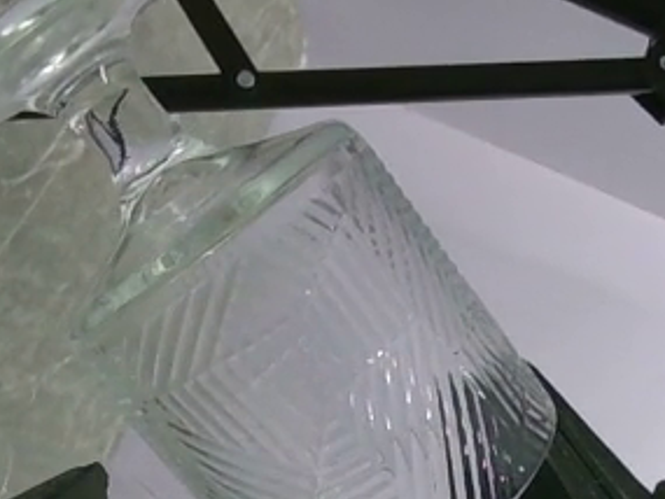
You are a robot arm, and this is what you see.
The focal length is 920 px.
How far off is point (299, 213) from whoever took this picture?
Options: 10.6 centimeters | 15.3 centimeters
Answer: 15.3 centimeters
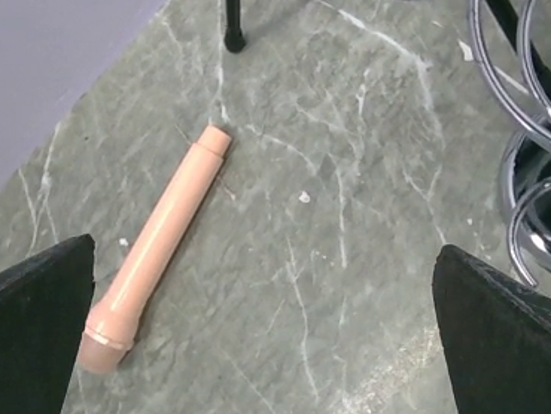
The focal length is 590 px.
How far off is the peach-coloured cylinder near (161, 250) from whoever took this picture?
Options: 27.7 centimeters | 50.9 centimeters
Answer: 50.9 centimeters
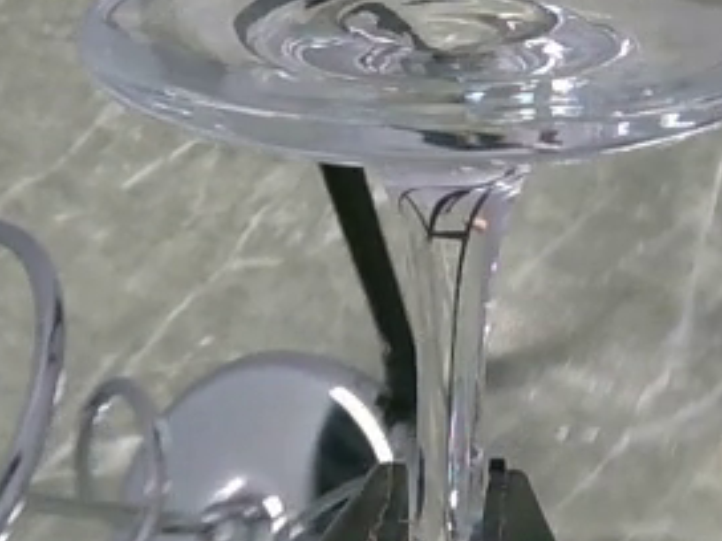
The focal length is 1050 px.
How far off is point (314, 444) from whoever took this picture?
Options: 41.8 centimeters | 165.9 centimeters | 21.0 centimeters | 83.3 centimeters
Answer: 41.8 centimeters
